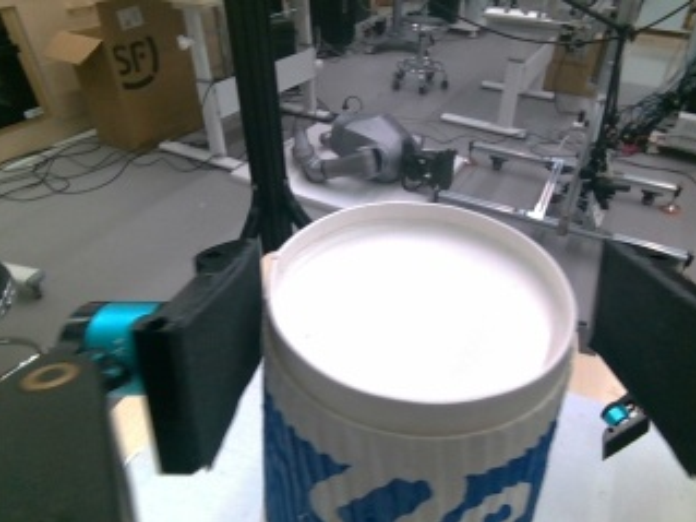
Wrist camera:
Between the top cup @ (415, 328) and the point at (136, 64), what's the distance?
a. 4.2ft
b. 2.1ft
c. 8.2ft
Answer:
c.
Between the point at (225, 215) and the point at (313, 134), what's the distance?
a. 2.4ft
b. 4.8ft
Answer:
a.
Between the point at (369, 451) and the point at (518, 64), what's the distance?
a. 8.8ft
b. 4.9ft
Answer:
a.
Between the point at (140, 114) and the point at (129, 134), what's the distance?
a. 0.4ft
b. 0.2ft
c. 1.7ft
d. 0.8ft
Answer:
a.
i need the depth for the top cup @ (415, 328)
a. 1.4ft
b. 0.7ft
c. 0.3ft
d. 0.1ft
Answer:
c.
Identify whichever of the point at (129, 134) and the point at (225, 215) lies farther from the camera.
a. the point at (225, 215)
b. the point at (129, 134)
Answer:
b.
